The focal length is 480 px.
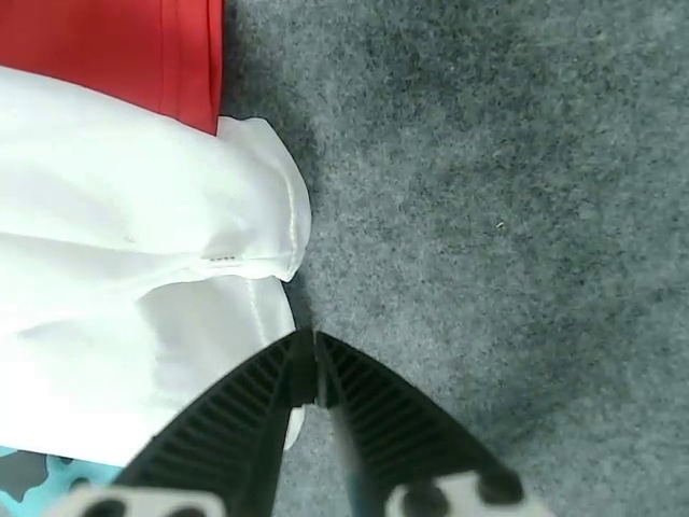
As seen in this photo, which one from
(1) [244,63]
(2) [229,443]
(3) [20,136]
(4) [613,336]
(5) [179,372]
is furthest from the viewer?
(4) [613,336]

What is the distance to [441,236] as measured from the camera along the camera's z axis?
0.740ft

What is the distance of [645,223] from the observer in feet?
0.725

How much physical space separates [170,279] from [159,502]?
9.4 cm

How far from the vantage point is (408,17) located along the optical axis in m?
0.203

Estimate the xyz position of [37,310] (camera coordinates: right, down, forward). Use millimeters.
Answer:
(-86, 14, 138)

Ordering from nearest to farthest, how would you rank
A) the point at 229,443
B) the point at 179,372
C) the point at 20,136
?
the point at 229,443 → the point at 20,136 → the point at 179,372

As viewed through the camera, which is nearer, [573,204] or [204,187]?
[204,187]

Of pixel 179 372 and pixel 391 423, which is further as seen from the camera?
pixel 179 372

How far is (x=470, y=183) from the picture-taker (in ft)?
0.719

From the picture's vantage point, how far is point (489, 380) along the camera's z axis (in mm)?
243

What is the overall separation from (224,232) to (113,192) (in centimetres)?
3.4

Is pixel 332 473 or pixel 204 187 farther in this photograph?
pixel 332 473

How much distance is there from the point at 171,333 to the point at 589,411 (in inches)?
8.09

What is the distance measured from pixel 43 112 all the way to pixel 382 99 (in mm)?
129

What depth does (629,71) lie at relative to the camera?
0.205 meters

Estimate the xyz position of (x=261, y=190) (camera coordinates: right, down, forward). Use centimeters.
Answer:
(-2.8, -2.4, 16.6)

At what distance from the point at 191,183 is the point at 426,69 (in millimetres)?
115

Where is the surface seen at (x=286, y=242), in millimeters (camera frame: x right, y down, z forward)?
(-21, -6, 182)

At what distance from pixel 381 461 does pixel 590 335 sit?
18.8 cm

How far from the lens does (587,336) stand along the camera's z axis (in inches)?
9.28

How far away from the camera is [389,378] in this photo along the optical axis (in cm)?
10.8

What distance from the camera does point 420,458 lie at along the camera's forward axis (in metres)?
0.085
